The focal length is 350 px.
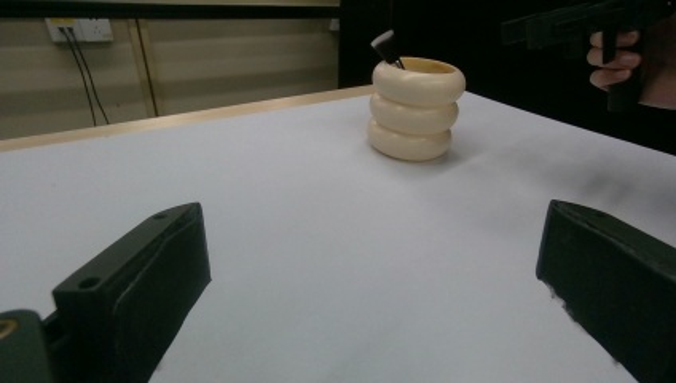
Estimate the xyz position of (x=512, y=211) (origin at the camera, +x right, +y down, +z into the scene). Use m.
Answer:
(0.166, 0.019, 0.324)

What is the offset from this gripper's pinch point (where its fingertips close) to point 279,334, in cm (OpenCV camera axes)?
(-4.3, 7.5, 8.3)

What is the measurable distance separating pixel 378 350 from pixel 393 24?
4.820 feet

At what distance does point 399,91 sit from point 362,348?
0.256 metres

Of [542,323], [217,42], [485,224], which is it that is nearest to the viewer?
[542,323]

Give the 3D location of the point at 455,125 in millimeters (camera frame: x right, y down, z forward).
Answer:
(174, -96, 507)

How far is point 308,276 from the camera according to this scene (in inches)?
9.25

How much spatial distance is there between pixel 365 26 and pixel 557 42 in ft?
4.046

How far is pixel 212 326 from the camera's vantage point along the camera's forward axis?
0.197 meters

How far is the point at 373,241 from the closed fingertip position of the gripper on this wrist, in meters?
0.164

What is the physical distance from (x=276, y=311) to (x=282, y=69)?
163.7 centimetres

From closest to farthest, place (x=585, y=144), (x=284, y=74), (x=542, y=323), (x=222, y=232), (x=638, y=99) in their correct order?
(x=542, y=323) → (x=222, y=232) → (x=638, y=99) → (x=585, y=144) → (x=284, y=74)

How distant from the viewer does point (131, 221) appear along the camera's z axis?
0.271 meters

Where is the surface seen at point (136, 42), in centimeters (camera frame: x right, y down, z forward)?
(-75.2, -55.8, 128.6)

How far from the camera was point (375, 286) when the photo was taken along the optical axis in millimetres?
232

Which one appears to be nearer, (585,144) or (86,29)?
(585,144)

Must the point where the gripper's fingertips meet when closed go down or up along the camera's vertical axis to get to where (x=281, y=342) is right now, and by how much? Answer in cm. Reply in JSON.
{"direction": "down", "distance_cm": 7.8}

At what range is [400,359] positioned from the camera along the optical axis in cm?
18.8

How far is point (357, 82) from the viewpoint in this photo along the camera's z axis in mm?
1515

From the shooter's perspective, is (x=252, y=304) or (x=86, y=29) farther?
(x=86, y=29)

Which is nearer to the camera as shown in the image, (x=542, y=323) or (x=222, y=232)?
(x=542, y=323)

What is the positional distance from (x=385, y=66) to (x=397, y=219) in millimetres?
173

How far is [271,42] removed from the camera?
1599mm

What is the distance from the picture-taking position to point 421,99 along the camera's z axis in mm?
352

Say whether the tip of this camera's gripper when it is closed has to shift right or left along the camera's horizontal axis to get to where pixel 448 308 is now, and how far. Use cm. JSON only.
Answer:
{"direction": "right", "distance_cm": 6.1}

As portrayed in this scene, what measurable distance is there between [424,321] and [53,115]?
149.1 centimetres

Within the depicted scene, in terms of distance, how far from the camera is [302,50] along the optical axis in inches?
67.31
